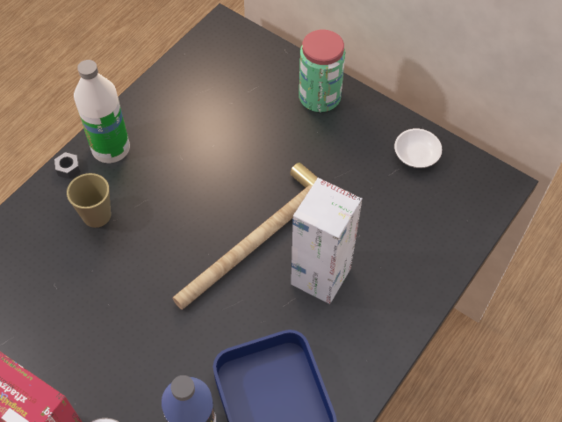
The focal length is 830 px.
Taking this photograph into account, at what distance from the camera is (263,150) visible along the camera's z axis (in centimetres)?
149.0

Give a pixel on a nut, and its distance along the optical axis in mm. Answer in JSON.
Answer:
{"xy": [64, 161], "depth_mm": 1465}

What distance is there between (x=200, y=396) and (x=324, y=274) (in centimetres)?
28.1

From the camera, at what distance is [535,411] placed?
6.671ft

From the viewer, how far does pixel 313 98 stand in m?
1.499

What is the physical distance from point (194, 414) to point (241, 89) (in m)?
0.688

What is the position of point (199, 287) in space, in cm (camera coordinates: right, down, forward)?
(-13.0, 12.1, 132.2)

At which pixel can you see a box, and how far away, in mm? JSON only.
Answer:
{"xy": [324, 239], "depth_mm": 1171}

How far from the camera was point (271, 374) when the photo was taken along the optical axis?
1.267 metres

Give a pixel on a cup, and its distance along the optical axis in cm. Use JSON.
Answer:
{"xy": [89, 196], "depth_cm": 140.6}

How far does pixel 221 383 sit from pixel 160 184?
384 millimetres

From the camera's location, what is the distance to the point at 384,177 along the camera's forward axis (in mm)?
1461

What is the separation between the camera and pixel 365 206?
56.29 inches

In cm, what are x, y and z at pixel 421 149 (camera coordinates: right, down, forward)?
(25.5, -11.2, 148.9)

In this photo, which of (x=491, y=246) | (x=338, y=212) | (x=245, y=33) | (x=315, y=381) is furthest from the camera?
(x=245, y=33)

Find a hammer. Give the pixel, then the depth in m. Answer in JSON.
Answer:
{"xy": [248, 242], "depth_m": 1.363}

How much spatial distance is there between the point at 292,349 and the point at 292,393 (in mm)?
71

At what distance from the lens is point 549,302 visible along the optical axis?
218.8 cm

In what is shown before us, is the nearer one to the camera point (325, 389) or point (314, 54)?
point (325, 389)

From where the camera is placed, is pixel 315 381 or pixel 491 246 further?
pixel 491 246

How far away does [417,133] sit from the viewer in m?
1.492
